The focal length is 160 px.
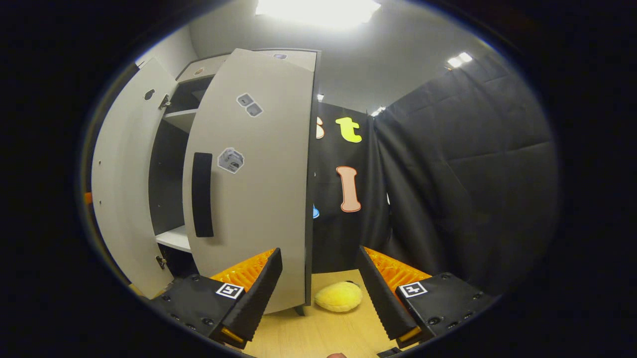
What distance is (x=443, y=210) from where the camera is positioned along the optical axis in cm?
60.8

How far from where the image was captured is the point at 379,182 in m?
1.074

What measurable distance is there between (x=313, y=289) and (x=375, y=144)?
1206 millimetres

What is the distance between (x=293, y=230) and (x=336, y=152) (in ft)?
2.522

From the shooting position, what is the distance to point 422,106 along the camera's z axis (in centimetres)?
70.9

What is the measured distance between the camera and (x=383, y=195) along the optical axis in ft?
3.429

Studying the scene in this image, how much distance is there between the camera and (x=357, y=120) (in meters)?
1.213

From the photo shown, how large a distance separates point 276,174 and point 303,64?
390 mm

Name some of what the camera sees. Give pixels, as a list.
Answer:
- cabinet (171, 164)
- dark vertical handle (202, 194)

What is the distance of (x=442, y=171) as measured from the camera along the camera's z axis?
62.3 centimetres

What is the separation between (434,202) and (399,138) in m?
0.541

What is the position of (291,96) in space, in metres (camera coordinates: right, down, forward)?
(-0.067, -0.242, 0.333)

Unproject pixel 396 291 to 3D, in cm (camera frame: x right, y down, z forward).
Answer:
(4.7, 7.3, 6.6)

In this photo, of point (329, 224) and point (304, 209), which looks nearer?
point (304, 209)

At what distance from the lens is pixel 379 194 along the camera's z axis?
1047 millimetres

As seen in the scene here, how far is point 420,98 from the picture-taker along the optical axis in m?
0.712

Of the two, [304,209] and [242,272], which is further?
[304,209]

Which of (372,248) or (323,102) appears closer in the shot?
(372,248)
